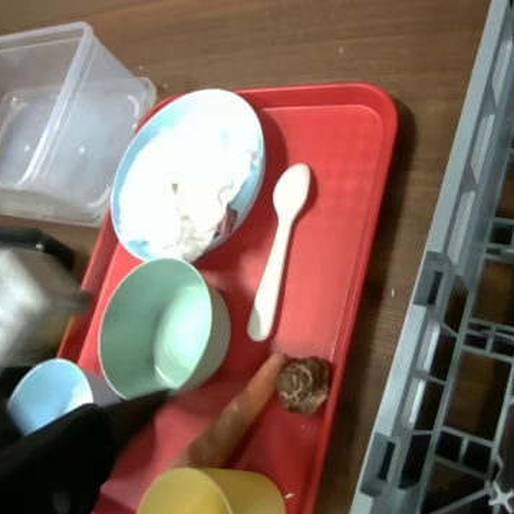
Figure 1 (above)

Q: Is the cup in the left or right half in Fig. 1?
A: left
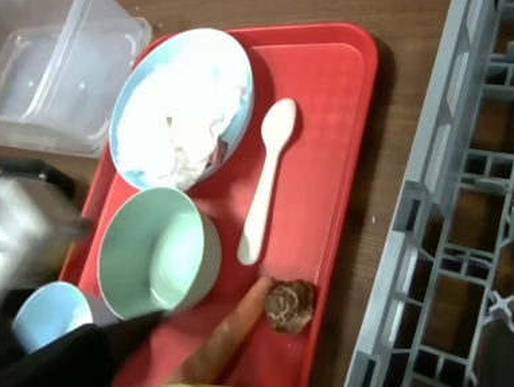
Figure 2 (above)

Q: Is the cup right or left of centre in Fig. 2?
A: left
